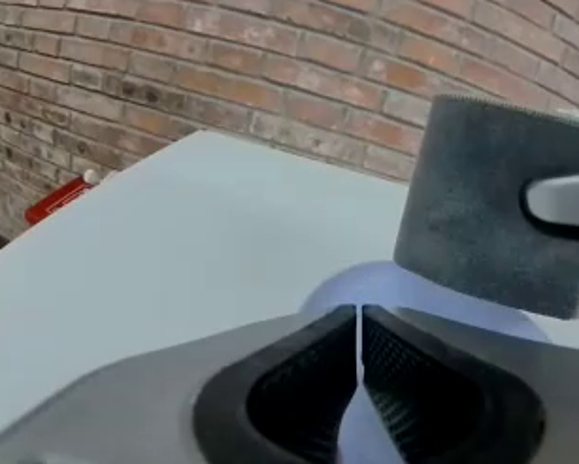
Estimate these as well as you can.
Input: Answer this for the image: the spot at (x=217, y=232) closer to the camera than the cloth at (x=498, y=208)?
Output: no
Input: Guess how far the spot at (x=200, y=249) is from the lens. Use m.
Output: 0.310
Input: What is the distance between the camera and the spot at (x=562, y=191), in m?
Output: 0.097
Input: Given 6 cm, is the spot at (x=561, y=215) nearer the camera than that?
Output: no
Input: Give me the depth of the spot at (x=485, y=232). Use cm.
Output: 13.6
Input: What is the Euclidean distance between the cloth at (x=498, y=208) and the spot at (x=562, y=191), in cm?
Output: 3.6
